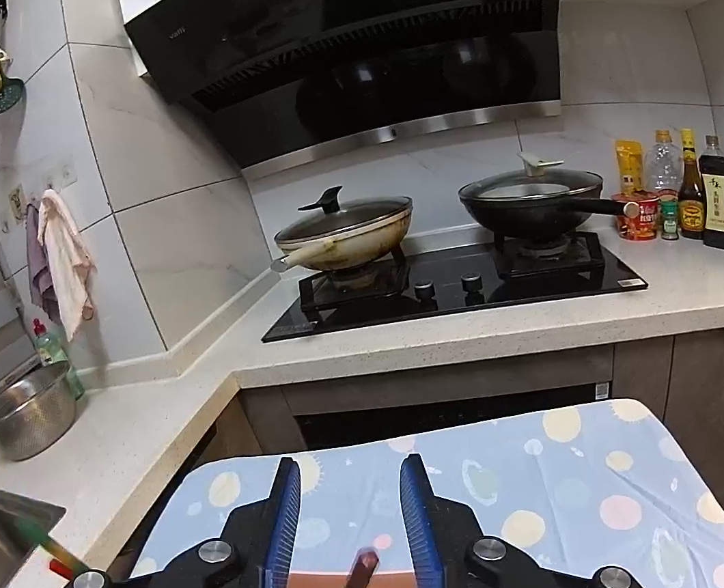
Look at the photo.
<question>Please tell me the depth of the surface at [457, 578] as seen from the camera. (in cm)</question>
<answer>Approx. 6 centimeters.</answer>
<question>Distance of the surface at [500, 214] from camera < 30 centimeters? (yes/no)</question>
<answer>No.</answer>
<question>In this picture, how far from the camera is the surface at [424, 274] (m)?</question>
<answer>Approx. 0.98 meters.</answer>
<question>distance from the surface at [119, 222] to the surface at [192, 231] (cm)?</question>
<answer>Approx. 24 centimeters.</answer>
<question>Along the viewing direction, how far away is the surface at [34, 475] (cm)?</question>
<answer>Approx. 55 centimeters.</answer>
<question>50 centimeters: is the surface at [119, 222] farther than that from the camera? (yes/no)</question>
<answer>Yes.</answer>
